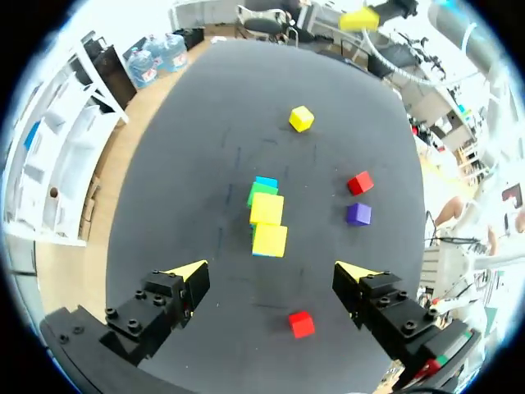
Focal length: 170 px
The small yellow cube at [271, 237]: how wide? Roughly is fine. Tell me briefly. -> Looks like 3 cm.
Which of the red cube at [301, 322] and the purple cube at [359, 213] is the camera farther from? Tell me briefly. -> The purple cube.
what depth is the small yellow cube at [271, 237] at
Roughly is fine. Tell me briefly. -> It's about 17 cm away.
